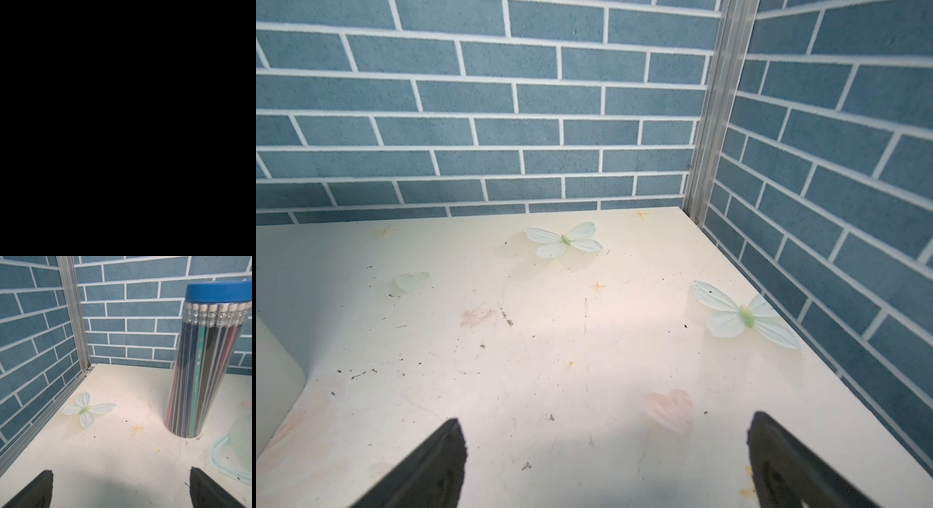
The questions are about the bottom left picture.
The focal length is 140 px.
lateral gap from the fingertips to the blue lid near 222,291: 4 inches to the right
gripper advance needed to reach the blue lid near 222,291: 4 inches
